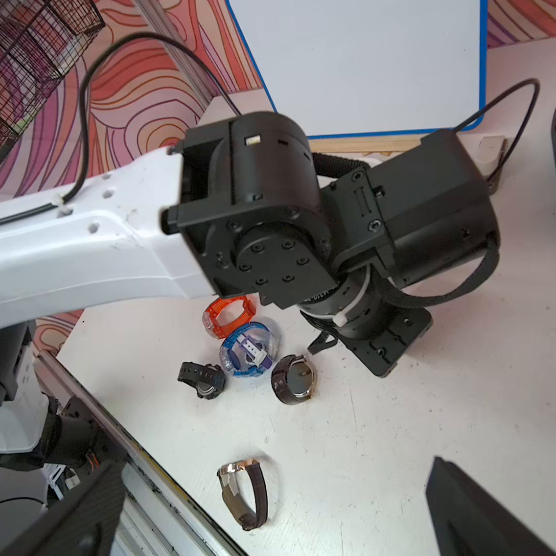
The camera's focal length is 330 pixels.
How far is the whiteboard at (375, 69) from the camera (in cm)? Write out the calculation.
Actual size ~ 29.5 cm
Opposite edges: (256, 69), (485, 69)
Apparent size = 485 - 256 = 229 px
Distance from the camera = focal length * actual size / apparent size = 330 * 29.5 / 229 = 42.5 cm
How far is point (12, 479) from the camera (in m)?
0.575
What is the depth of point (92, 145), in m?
0.722
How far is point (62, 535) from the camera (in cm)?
6.7
